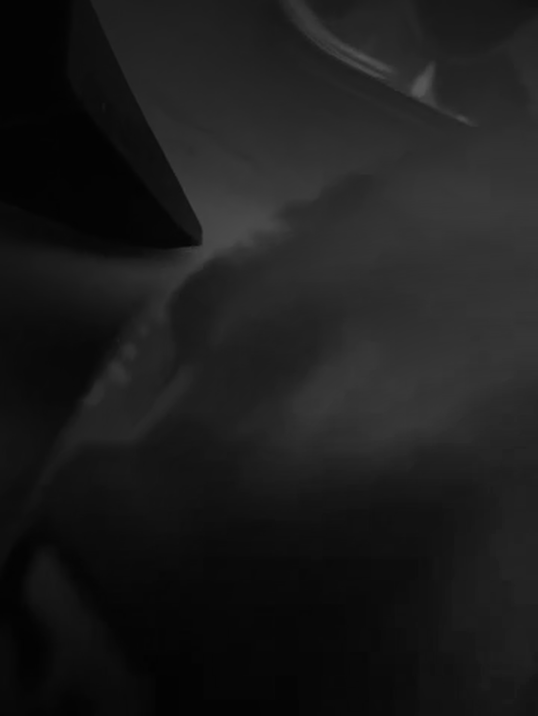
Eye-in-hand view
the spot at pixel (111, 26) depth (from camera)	0.117 metres.
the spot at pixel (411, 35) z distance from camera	0.136 metres.
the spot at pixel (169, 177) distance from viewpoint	0.086 metres.
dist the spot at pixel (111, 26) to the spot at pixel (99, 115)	0.077 metres.
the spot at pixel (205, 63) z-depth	0.124 metres.
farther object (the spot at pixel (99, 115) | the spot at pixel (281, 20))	The spot at pixel (281, 20).
